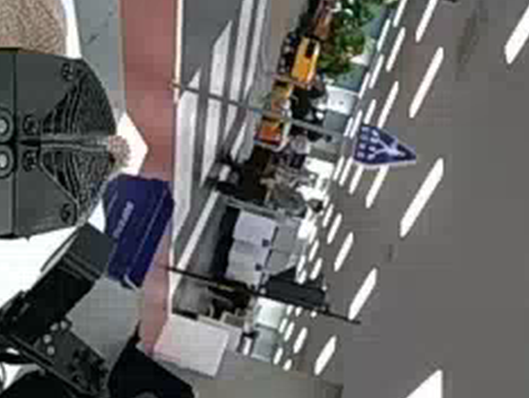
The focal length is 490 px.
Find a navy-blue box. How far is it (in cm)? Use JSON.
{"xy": [139, 236], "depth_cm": 246.6}
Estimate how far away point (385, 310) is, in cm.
609.2
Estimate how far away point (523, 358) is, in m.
2.807
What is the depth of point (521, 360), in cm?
281.9
